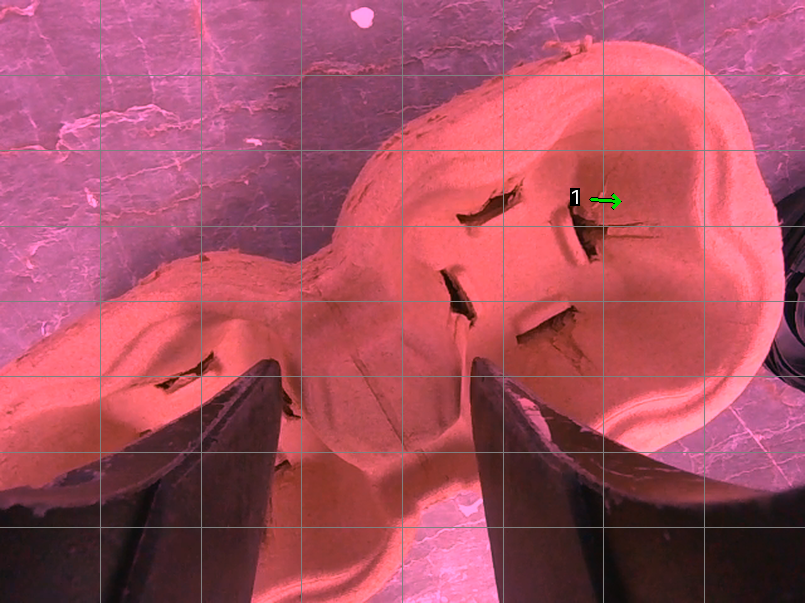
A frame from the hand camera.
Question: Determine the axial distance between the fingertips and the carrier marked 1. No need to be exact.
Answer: 4 cm

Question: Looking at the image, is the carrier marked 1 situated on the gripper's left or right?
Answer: right

